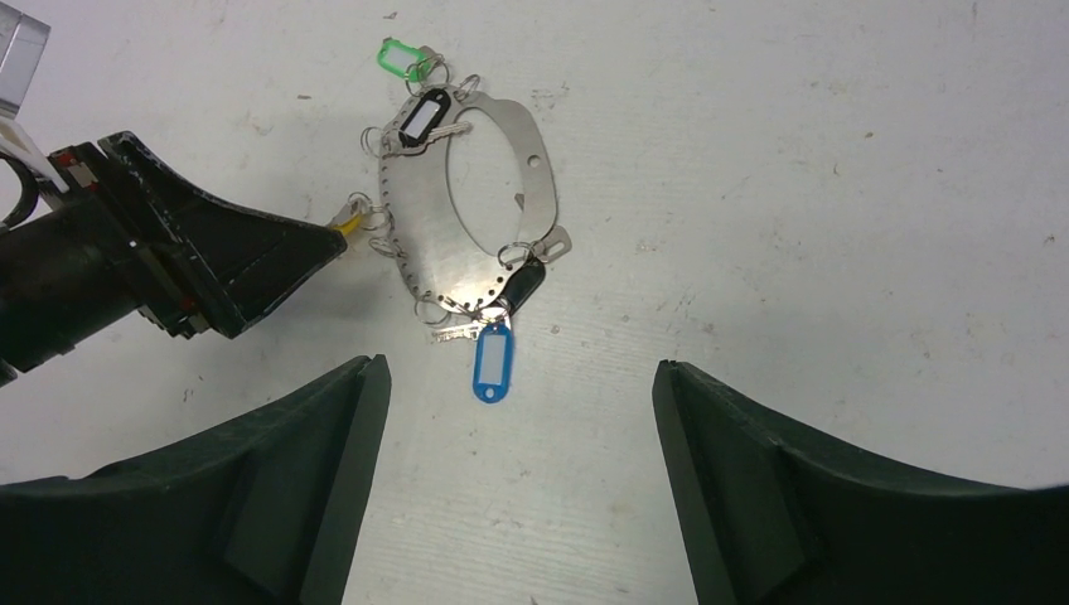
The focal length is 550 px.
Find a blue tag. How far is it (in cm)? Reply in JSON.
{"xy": [496, 337], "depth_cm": 34.1}
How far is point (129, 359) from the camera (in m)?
0.403
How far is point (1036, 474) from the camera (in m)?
0.266
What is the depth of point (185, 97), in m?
0.450
